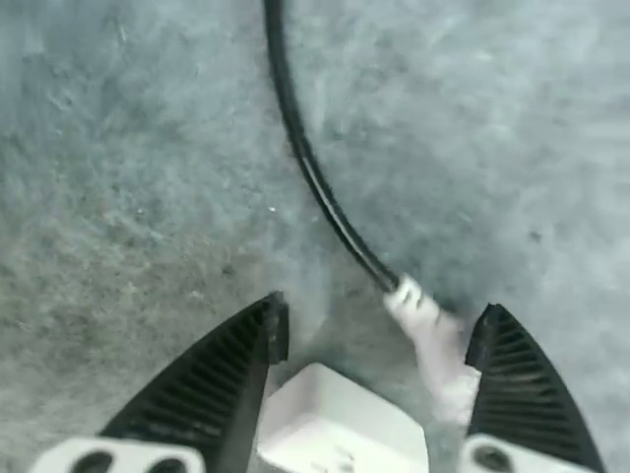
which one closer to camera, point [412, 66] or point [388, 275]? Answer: point [412, 66]
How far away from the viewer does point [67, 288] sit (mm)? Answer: around 140 mm
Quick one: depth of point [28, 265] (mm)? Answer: around 138 mm
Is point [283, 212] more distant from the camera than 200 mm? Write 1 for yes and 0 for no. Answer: 0
